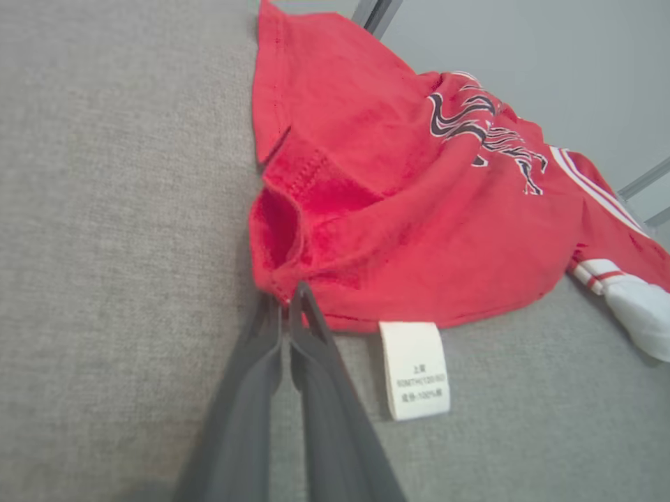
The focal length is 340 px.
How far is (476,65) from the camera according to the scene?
71.1 centimetres

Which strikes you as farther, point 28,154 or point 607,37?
point 607,37

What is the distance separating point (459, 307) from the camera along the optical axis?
15.7cm

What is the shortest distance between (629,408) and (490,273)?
0.378 ft

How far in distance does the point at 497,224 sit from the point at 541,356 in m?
0.069

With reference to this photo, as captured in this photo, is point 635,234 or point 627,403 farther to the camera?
point 635,234

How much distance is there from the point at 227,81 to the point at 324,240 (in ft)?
0.355

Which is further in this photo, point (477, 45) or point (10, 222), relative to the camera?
point (477, 45)

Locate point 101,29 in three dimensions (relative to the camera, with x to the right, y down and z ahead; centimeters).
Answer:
(-11.4, -11.0, 15.6)

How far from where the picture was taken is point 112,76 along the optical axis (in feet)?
0.454

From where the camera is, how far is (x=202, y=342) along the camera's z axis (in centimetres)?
9.8

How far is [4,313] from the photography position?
0.075m

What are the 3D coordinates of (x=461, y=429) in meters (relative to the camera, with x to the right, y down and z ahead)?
(0.047, 0.067, 0.131)

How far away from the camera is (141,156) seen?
12.1 cm

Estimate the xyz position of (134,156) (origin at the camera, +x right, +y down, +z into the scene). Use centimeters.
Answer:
(-7.4, -3.5, 12.0)

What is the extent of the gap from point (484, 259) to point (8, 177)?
0.634ft

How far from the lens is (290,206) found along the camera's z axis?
13.1cm

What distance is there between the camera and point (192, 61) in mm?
175

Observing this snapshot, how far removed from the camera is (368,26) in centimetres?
61.4

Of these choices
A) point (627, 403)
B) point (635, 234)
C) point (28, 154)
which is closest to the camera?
point (28, 154)

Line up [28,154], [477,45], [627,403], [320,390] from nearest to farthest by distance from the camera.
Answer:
[320,390] → [28,154] → [627,403] → [477,45]

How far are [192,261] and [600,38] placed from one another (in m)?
0.921

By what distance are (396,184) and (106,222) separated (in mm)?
140
